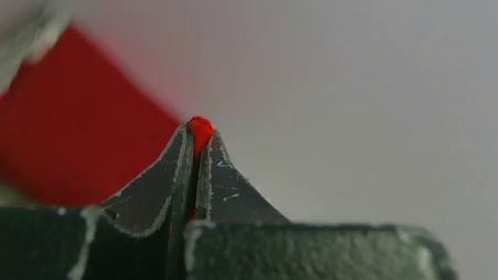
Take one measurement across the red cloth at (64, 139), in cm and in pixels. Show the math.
Actual size ≈ 19.8 cm
Opposite edges: (20, 188), (123, 74)
Size in the image = √((123 − 20)² + (188 − 74)²) = 154 px
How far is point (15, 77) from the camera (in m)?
0.500
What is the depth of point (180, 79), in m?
0.679
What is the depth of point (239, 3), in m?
0.566
